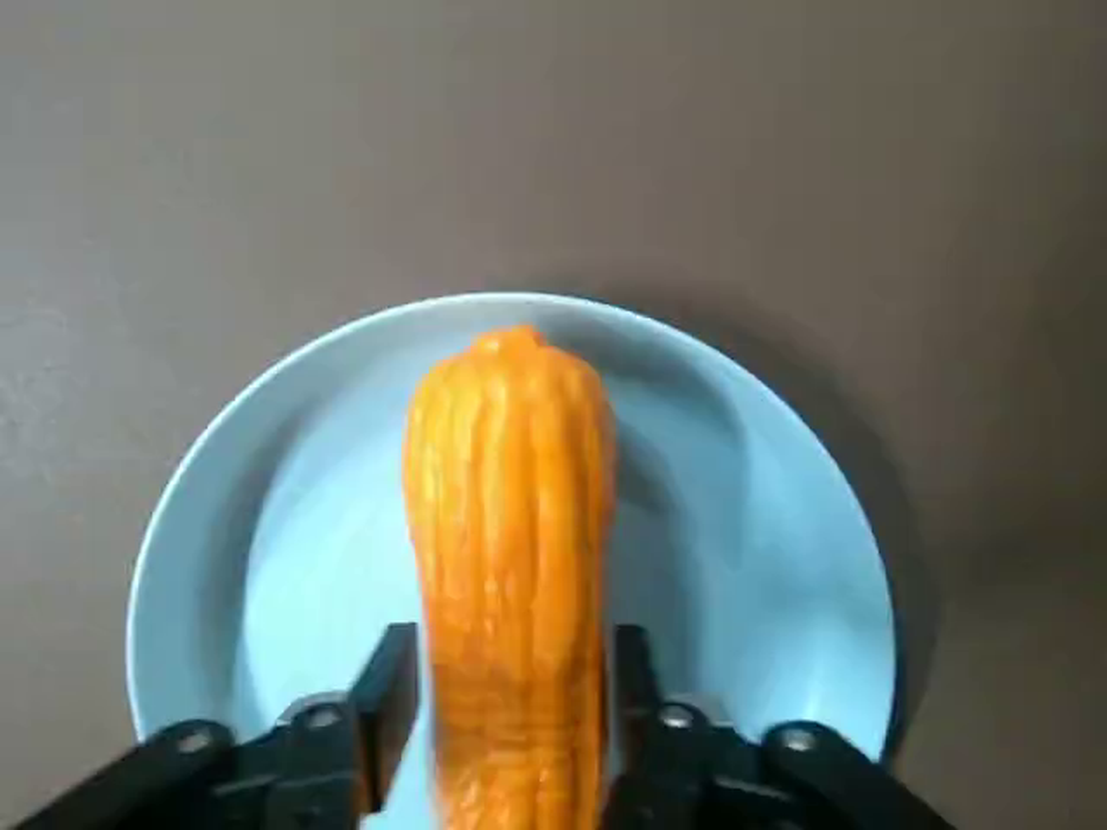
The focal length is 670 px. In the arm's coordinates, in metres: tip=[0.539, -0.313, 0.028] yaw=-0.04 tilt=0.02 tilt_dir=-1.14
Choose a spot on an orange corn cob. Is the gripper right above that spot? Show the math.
Orange corn cob: pixel (512, 519)
Where the gripper would land: (519, 652)
Error right in the image ~ 0.001 m
Error up in the image ~ 0.040 m
Image right, in the arm's axes = (cos(yaw), sin(yaw)) = (cos(-0.04), sin(-0.04)) = (0.999, -0.040)
Image up, in the arm's axes = (-sin(yaw), cos(yaw)) = (0.040, 0.999)
Move = error right * image right + error up * image up = 0.001 * (0.999, -0.040) + 0.040 * (0.040, 0.999) = (0.003, 0.040) m
New position = tip + move = (0.539, -0.313) + (0.003, 0.040) = (0.542, -0.273) m
Length of the move = sqrt(0.003**2 + 0.040**2) = 0.040 m
Lined up (within 0.02 m)? 0.040 >= 0.02, so no
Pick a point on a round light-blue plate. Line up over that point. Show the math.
Round light-blue plate: pixel (760, 573)
Where the gripper would land: (519, 652)
Error right in the image ~ 0.062 m
Error up in the image ~ 0.011 m
Image right, in the arm's axes = (cos(yaw), sin(yaw)) = (cos(-0.04), sin(-0.04)) = (0.999, -0.040)
Image up, in the arm's axes = (-sin(yaw), cos(yaw)) = (0.040, 0.999)
Move = error right * image right + error up * image up = 0.062 * (0.999, -0.040) + 0.011 * (0.040, 0.999) = (0.062, 0.009) m
New position = tip + move = (0.539, -0.313) + (0.062, 0.009) = (0.601, -0.304) m
Length of the move = sqrt(0.062**2 + 0.009**2) = 0.063 m
Lined up before moving (within 0.02 m)? 0.063 >= 0.02, so no
